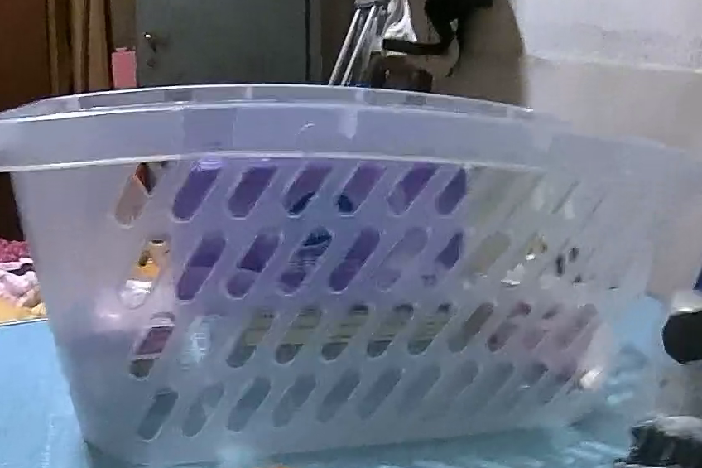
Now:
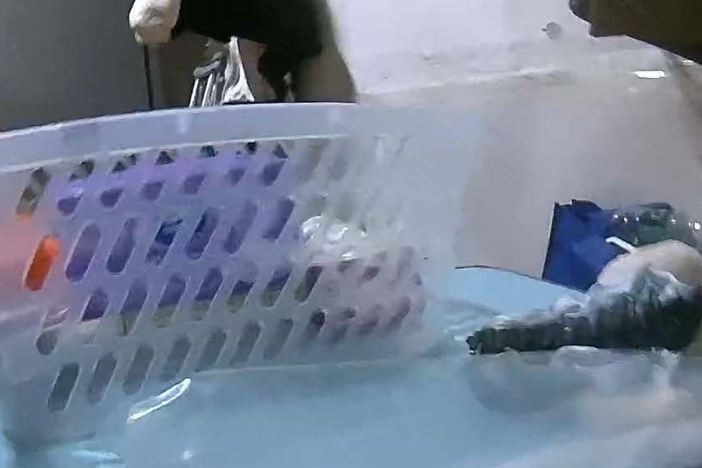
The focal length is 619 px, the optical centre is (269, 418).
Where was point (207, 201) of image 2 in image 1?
[364, 223]
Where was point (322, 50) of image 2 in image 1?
[493, 3]
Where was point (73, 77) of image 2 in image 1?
out of view
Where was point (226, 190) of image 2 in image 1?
[389, 213]
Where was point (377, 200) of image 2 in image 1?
[565, 246]
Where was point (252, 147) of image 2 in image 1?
[430, 167]
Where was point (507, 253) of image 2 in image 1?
[656, 256]
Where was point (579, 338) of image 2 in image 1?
out of view
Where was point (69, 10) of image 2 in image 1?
out of view
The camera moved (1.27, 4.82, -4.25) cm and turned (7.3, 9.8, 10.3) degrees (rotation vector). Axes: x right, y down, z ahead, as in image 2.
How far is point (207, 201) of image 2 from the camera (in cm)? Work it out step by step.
Same point in image 1: (364, 223)
Lens distortion: too large to triangulate
Estimated depth: about 23.6 cm
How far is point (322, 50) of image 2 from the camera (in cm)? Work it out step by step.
Same point in image 1: (493, 3)
Lens distortion: too large to triangulate
Estimated depth: about 132.5 cm
